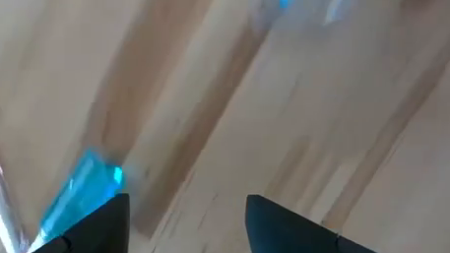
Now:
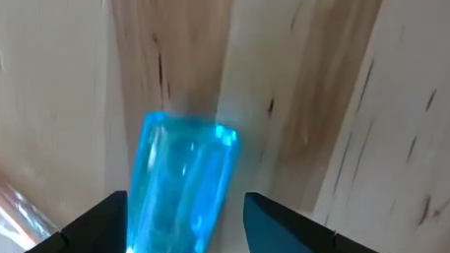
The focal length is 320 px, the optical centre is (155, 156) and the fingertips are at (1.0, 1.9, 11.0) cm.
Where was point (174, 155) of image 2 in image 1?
[91, 176]
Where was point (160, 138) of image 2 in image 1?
[88, 166]
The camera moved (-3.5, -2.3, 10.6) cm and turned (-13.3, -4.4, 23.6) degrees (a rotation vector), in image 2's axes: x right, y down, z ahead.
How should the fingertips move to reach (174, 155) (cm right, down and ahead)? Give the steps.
In image 1: (91, 176)
Lens distortion: small
With the camera's turn undone = (91, 176) rotated by (13.3, 4.4, -23.6) degrees = (114, 122)
Parallax in x = 114 - 174 = -60 px
Pixels from centre = 114 - 155 = -41 px
Depth = (focal length * move right - pixels from centre * move ahead) / parallax = (320 * (-3.5) - (-41) * 10.6) / (-60) = (-1120 - (-434.6)) / (-60) = -685.4 / (-60) = 11.4 cm
Right of the camera = (x - centre x) * depth / focal length = (174 - 155) * 11.4 / 320 = 0.7 cm
Down from the camera = (y - centre y) * depth / focal length = (155 - 156) * 11.4 / 320 = 0.0 cm
From the fingertips = (right, down, depth) - fingertips = (0.7, 0.0, 11.4) - (1.0, 1.9, 11.0) = (-0.3, -1.9, 0.4) cm
Between the fingers? maybe
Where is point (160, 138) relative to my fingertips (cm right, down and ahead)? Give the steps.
In image 1: (88, 166)
Lens distortion: small
With the camera's turn undone = (88, 166) rotated by (13.3, 4.4, -23.6) degrees = (107, 115)
Parallax in x = 107 - 160 = -53 px
Pixels from centre = 107 - 155 = -48 px
Depth = (focal length * move right - pixels from centre * move ahead) / parallax = (320 * (-3.5) - (-48) * 10.6) / (-53) = (-1120 - (-508.8)) / (-53) = -611.2 / (-53) = 11.5 cm
Right of the camera = (x - centre x) * depth / focal length = (160 - 155) * 11.5 / 320 = 0.2 cm
Down from the camera = (y - centre y) * depth / focal length = (138 - 156) * 11.5 / 320 = -0.6 cm
From the fingertips = (right, down, depth) - fingertips = (0.2, -0.6, 11.5) - (1.0, 1.9, 11.0) = (-0.8, -2.5, 0.5) cm
Between the fingers? no
